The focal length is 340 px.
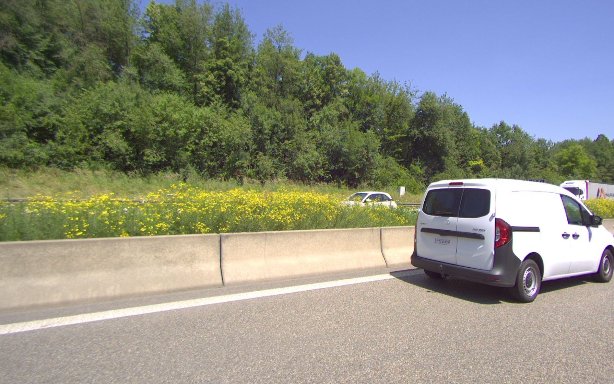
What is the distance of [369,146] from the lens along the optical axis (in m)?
41.2

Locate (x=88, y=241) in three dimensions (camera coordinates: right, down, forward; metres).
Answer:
(-3.03, 0.65, 4.70)

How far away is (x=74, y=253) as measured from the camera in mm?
4584

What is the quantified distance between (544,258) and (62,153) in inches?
1233

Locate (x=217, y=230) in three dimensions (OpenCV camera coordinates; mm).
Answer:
(-1656, 675, 6264)

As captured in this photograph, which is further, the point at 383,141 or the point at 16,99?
the point at 383,141

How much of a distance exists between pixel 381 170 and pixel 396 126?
17.9 m

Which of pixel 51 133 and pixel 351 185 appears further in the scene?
pixel 351 185

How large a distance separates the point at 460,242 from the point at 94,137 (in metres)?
30.0

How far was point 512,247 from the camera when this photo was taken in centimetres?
476

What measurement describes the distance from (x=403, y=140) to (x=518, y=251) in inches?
2201

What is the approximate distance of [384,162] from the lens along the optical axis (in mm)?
46286

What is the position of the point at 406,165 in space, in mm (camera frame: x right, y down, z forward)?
(15563, -3978, 52369)

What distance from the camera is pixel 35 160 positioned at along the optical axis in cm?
2558

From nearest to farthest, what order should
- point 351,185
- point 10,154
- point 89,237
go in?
point 89,237, point 10,154, point 351,185

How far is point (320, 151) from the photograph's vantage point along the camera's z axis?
39.7 meters

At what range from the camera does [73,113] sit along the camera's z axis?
86.5 ft

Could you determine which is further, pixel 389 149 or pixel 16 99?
pixel 389 149

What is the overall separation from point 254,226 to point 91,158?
90.7ft

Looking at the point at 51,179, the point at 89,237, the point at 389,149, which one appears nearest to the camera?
the point at 89,237

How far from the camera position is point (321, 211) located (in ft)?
22.9

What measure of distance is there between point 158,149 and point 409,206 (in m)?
27.3

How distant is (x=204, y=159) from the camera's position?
31.5 m
